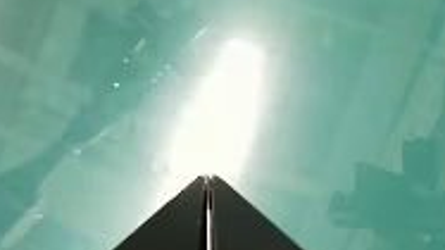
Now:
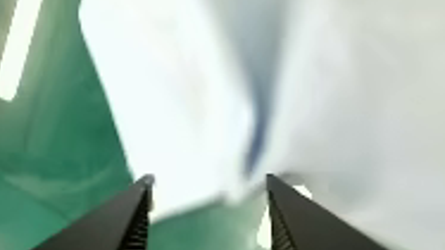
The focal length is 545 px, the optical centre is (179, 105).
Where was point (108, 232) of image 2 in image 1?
on the gripper
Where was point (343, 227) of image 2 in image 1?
on the gripper
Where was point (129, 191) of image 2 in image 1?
on the gripper
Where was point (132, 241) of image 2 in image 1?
on the gripper
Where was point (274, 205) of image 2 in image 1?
on the gripper
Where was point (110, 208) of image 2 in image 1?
on the gripper
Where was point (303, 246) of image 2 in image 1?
on the gripper
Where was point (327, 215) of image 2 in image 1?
on the gripper
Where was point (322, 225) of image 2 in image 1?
on the gripper
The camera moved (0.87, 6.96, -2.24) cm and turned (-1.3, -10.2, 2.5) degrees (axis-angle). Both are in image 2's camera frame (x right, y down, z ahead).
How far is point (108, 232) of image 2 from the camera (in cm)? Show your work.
In image 1: it moves with the camera, so can't triangulate
Estimated depth: about 12.4 cm
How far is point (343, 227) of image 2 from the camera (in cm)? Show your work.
In image 1: it moves with the camera, so can't triangulate
Estimated depth: about 13.1 cm
